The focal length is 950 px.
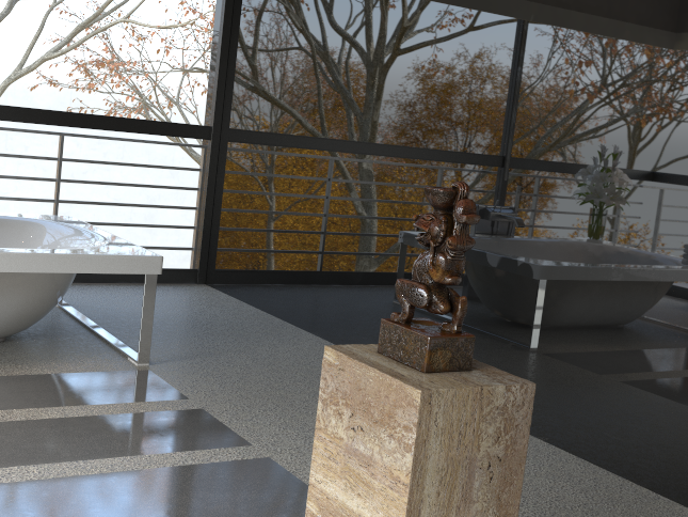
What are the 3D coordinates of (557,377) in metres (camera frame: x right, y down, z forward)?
(0.84, 0.47, 3.85)

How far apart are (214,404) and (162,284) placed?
2.59m

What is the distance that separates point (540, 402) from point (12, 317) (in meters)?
2.33

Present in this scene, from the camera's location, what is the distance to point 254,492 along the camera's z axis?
2.97 m

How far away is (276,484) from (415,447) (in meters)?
1.41

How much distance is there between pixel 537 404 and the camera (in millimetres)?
3935

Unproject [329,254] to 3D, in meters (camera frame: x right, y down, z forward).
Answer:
(-0.08, -0.02, 5.22)

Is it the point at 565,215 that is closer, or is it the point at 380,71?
the point at 565,215

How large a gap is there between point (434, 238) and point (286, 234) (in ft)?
12.2

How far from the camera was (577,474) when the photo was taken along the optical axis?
3.55 meters

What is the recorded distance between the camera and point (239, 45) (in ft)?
20.2

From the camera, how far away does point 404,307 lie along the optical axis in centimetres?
195

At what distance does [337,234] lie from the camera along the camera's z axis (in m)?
5.15

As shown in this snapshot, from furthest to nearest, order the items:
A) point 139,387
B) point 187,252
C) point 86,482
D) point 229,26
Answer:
1. point 187,252
2. point 229,26
3. point 139,387
4. point 86,482

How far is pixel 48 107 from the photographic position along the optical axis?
23.9 ft

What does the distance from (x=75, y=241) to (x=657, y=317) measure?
276cm

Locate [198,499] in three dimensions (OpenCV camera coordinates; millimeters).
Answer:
(-440, 727, 2867)

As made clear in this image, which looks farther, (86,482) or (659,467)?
(659,467)

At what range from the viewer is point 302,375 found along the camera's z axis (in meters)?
4.44

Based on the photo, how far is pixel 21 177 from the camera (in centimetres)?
868

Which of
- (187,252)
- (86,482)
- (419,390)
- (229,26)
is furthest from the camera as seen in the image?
(187,252)

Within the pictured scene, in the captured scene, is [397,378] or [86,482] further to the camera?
[86,482]

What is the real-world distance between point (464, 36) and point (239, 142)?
7.15 ft
